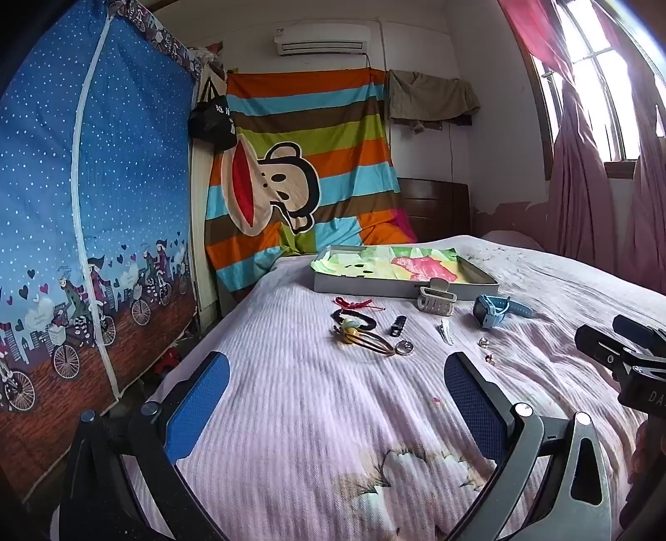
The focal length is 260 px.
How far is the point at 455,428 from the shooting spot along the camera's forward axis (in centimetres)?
14.9

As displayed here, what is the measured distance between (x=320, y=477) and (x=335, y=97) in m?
2.094

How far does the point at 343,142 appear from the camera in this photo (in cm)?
163.2

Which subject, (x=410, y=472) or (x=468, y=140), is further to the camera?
(x=468, y=140)

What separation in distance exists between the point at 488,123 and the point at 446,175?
1.944ft

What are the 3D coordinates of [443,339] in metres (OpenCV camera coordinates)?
(0.136, 0.074, 0.293)

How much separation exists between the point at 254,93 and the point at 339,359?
1951 millimetres

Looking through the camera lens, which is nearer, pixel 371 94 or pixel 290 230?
pixel 290 230

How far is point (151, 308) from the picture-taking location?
2.478 ft

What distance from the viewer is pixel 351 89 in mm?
1587

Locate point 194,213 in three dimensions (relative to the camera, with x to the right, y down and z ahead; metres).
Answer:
(-0.768, -0.368, 1.216)

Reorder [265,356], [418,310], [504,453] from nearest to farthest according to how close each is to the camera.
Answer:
[504,453], [265,356], [418,310]

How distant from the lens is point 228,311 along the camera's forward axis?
152.5 centimetres

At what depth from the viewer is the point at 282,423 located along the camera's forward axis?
15.2 cm

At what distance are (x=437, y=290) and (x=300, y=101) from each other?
1.798 metres

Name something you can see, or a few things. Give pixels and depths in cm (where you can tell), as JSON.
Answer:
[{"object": "shallow grey box", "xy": [362, 287], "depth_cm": 41.6}, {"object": "black hair tie", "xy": [354, 319]}, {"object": "blue watch", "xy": [498, 310], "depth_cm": 32.9}, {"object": "blue dotted fabric wardrobe", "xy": [92, 200]}, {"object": "ring", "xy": [405, 348]}]

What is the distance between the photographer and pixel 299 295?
0.380 metres

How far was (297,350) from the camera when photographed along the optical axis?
24.4 centimetres
